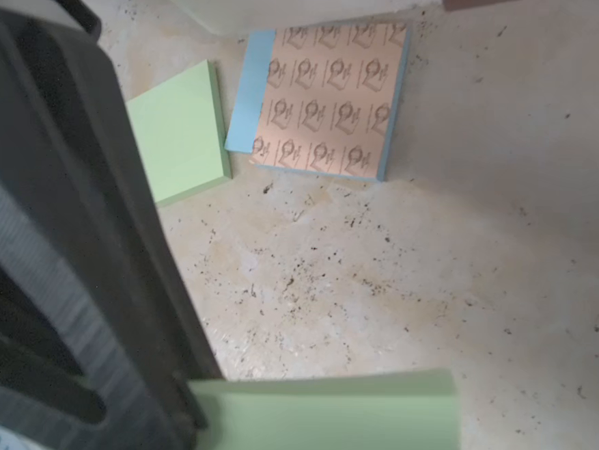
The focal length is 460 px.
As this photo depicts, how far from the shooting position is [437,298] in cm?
22.8

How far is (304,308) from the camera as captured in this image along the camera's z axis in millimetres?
256

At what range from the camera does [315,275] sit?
0.838 feet

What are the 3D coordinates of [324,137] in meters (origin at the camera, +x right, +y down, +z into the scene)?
(0.013, -0.043, 0.249)

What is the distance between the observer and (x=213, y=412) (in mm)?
73

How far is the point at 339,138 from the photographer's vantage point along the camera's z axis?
24.6cm

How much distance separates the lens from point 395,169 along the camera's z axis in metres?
0.245

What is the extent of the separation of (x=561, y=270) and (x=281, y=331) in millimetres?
140

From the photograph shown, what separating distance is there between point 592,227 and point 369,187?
10.0 centimetres

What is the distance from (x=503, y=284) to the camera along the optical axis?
217 mm

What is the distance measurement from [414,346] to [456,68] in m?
0.131

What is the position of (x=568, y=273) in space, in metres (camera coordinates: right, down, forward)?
(0.116, 0.020, 0.208)

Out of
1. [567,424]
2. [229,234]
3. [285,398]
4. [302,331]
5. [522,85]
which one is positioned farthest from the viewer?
[229,234]

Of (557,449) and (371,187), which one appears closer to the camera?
(557,449)

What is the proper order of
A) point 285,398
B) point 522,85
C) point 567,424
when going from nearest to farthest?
point 285,398
point 567,424
point 522,85

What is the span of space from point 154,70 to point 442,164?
0.688 ft

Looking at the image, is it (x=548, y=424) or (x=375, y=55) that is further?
(x=375, y=55)

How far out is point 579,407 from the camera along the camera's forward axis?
0.657 ft

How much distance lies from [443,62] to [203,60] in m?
0.155

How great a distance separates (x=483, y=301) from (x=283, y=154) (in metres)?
0.123

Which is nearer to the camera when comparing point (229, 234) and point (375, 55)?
point (375, 55)

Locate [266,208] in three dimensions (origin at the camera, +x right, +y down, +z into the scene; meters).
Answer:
(-0.021, -0.008, 0.273)

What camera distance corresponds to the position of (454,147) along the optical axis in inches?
9.20
